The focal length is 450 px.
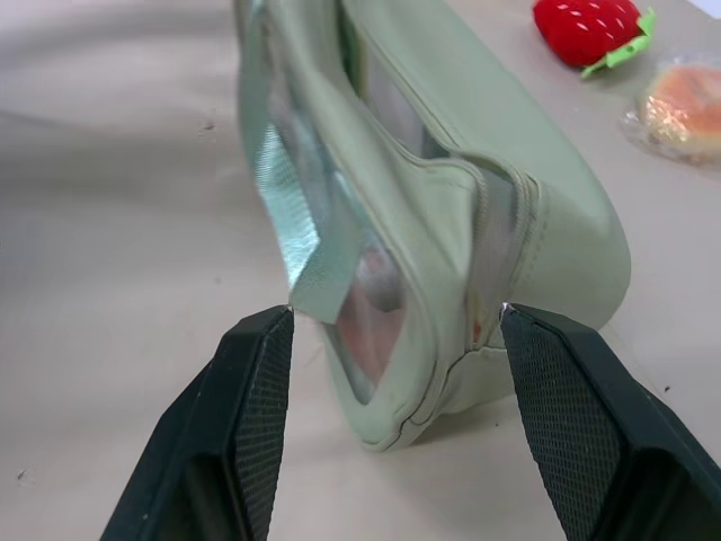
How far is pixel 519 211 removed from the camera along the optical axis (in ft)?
0.363

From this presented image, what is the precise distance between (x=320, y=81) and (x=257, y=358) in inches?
4.48

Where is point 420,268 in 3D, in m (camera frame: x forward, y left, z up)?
(0.107, -0.016, 0.000)

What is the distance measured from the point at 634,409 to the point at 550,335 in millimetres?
19

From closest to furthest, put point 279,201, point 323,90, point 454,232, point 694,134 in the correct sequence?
point 454,232 < point 323,90 < point 279,201 < point 694,134

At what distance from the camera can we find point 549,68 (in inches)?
16.89

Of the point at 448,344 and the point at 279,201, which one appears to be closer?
the point at 448,344

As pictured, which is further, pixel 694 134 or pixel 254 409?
pixel 694 134

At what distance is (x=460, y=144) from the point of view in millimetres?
125

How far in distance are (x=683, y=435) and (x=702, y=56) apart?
460 millimetres

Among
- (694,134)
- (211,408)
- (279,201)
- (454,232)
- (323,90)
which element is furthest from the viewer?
(694,134)

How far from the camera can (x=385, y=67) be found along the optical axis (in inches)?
5.79

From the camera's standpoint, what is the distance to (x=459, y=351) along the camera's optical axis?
0.122m

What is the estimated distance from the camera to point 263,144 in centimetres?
24.2

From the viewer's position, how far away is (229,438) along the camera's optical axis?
0.199ft

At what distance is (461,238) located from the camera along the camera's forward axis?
10.9 cm

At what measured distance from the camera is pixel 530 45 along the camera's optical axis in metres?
0.451

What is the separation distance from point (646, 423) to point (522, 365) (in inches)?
1.27

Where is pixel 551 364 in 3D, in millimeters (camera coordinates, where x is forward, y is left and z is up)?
(79, -35, -17)

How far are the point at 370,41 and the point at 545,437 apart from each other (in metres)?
0.135

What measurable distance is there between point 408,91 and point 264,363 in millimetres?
105

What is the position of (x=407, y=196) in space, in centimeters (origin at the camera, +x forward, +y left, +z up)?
(12.1, -1.4, 2.0)

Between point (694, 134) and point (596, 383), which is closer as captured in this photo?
point (596, 383)
